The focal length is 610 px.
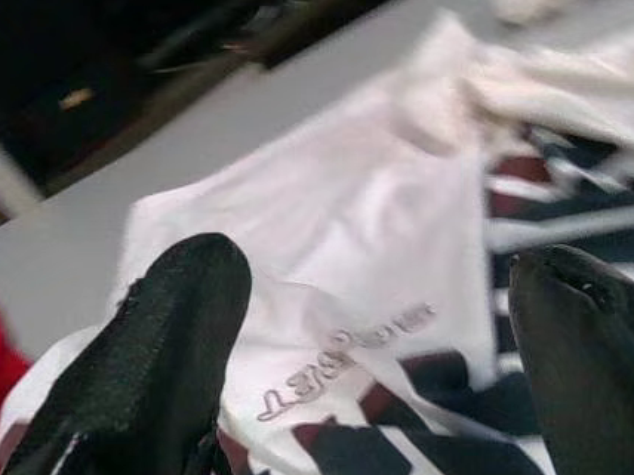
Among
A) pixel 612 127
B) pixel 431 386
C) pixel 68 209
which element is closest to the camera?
pixel 431 386

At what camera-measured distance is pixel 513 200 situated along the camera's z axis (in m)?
0.293

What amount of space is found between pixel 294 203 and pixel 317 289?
0.372 feet

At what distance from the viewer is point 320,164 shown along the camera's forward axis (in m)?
0.455

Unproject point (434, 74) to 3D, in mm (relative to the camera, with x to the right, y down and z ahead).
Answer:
(89, -124, 454)

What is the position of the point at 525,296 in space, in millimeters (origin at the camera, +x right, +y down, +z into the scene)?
(33, 9, 97)

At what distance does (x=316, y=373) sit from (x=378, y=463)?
0.207 ft

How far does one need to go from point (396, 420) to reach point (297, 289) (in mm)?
129

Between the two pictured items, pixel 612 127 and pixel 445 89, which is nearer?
pixel 612 127

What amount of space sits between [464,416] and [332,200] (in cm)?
21.0

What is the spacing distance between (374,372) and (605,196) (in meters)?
0.128

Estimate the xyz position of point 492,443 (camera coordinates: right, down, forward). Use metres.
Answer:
(0.058, 0.067, 0.199)

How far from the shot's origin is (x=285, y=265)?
36.9cm

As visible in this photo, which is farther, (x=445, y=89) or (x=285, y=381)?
(x=445, y=89)

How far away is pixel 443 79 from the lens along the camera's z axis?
44.4 centimetres

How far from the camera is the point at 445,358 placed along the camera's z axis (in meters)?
0.235

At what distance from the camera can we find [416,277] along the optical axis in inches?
11.32

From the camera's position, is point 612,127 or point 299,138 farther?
point 299,138

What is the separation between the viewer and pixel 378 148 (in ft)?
1.357

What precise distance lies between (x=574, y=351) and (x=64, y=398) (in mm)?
62

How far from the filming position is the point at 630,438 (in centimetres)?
6.7

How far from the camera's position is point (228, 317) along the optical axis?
9.7 cm

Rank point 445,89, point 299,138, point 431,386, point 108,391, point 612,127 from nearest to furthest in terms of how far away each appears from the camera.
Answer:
1. point 108,391
2. point 431,386
3. point 612,127
4. point 445,89
5. point 299,138
